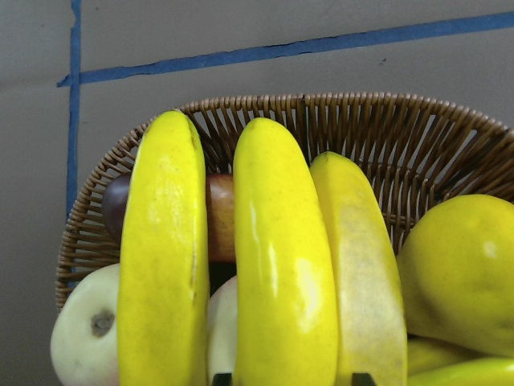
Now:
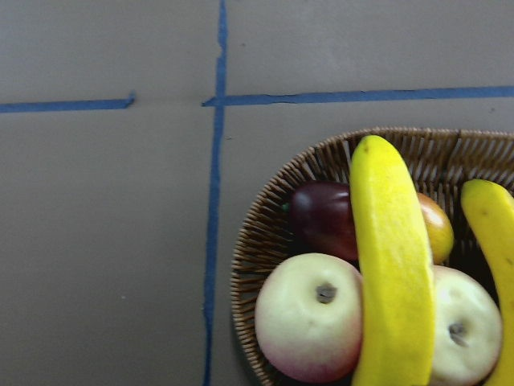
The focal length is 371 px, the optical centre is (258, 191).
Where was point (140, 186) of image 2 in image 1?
[1, 181]
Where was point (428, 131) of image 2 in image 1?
[266, 99]
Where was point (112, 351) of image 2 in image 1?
out of view
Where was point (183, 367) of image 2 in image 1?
[48, 371]
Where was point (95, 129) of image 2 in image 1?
out of view
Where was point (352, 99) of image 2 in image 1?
[215, 63]
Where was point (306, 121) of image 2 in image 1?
[164, 95]
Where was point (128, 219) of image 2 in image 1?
out of view
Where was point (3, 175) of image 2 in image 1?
out of view
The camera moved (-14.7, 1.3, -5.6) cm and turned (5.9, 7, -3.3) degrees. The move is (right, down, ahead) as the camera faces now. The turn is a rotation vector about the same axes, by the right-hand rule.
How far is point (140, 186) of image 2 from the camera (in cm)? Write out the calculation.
Match in image 1: (1, 181)
Lens distortion: small
Corrected for the turn = (1, 181) rotated by (-5.9, -7, 3.3) degrees = (-73, 203)
Shift in x = -73 - 140 = -213 px
Pixels from centre = -73 - 258 = -331 px
Depth = (focal length * move right - pixels from centre * move ahead) / shift = (371 * (-14.7) - (-331) * (-5.6)) / (-213) = (-5453.7 - 1853.6) / (-213) = -7307.3 / (-213) = 34.3 cm
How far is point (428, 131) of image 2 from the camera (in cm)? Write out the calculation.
Match in image 1: (266, 99)
Lens distortion: small
Corrected for the turn = (266, 99) rotated by (-5.9, -7, 3.3) degrees = (225, 138)
Shift in x = 225 - 428 = -203 px
Pixels from centre = 225 - 258 = -33 px
Depth = (focal length * move right - pixels from centre * move ahead) / shift = (371 * (-14.7) - (-33) * (-5.6)) / (-203) = (-5453.7 - 184.8) / (-203) = -5638.5 / (-203) = 27.8 cm
